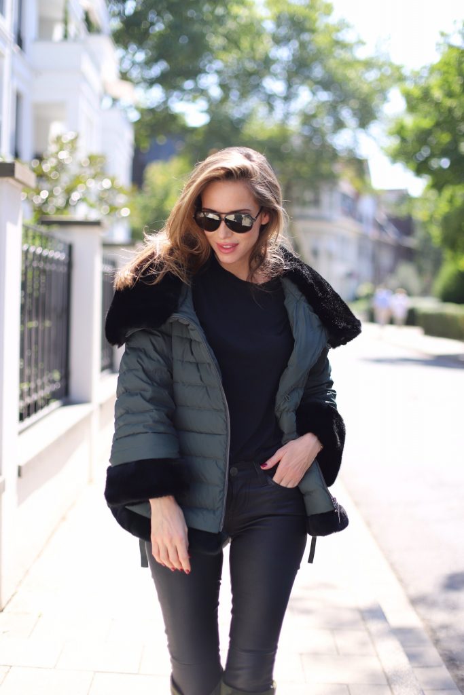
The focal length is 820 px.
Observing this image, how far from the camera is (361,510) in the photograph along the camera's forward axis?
22.2ft

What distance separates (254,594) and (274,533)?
0.17 m

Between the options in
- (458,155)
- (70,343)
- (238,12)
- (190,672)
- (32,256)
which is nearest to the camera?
(190,672)

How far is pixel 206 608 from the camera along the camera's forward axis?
7.48ft

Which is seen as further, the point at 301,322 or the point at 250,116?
the point at 250,116

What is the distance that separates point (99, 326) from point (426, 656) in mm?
4598

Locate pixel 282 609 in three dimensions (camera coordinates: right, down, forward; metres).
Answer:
(0.14, 0.73, 2.31)

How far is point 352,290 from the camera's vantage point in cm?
7681

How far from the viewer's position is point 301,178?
1818 inches

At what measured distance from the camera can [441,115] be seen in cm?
2327

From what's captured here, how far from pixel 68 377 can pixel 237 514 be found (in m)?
5.01

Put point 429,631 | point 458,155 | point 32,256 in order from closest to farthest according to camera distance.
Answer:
point 429,631 < point 32,256 < point 458,155

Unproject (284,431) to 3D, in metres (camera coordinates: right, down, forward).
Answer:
(0.15, 0.24, 2.34)

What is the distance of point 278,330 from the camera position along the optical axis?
2.38 metres

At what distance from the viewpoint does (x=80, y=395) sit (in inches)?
282

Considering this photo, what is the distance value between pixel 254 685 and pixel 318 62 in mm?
44610

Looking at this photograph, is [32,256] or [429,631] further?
[32,256]

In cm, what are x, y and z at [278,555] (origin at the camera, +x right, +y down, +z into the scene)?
(13, 58, 229)

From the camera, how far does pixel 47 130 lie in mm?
24188

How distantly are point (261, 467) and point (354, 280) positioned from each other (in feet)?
249

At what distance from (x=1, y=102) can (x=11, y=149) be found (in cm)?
153

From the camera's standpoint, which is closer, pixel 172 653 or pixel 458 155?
pixel 172 653

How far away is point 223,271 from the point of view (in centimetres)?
244
